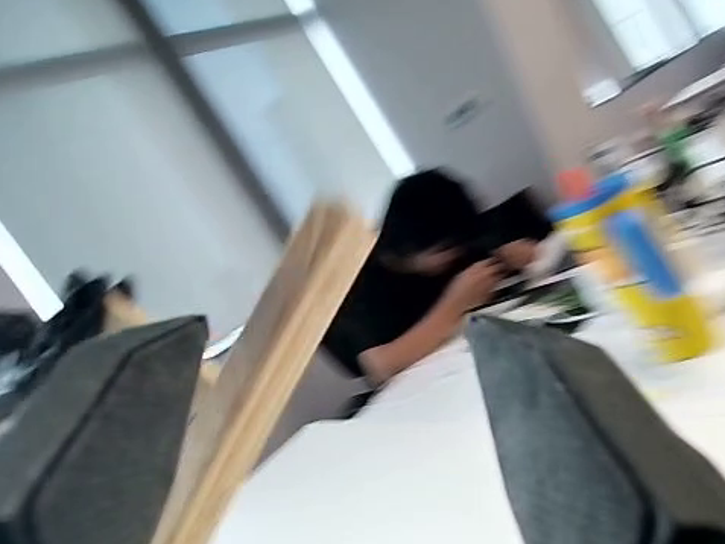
Query: pixel (94, 483) vs pixel (364, 245), which is further away
a: pixel (94, 483)
b: pixel (364, 245)
Result: b: pixel (364, 245)
Query: Pixel (645, 374) is how far from pixel (608, 379)?
a: 42 inches
b: 22 inches
Result: b: 22 inches
Query: Okay, pixel (608, 379) versus pixel (409, 523): which one's closer to the camera?
a: pixel (608, 379)
b: pixel (409, 523)
Result: a: pixel (608, 379)
Query: I need to know which of pixel (645, 374) and pixel (104, 543) is farther from the camera.
a: pixel (645, 374)
b: pixel (104, 543)
Result: a: pixel (645, 374)
